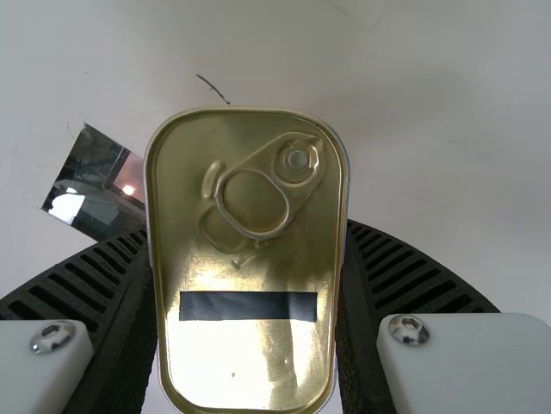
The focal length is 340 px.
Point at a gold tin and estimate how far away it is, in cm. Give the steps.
Position in the image: (258, 350)
Endpoints: (151, 260), (343, 260)
Size in pixels = 343 - 151 = 192 px
Actual size ≈ 5.1 cm
Depth = focal length × actual size / size in pixels = 340 × 5.1 / 192 = 9.0 cm
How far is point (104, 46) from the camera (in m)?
0.178
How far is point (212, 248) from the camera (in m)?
0.089
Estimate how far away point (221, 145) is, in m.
0.085
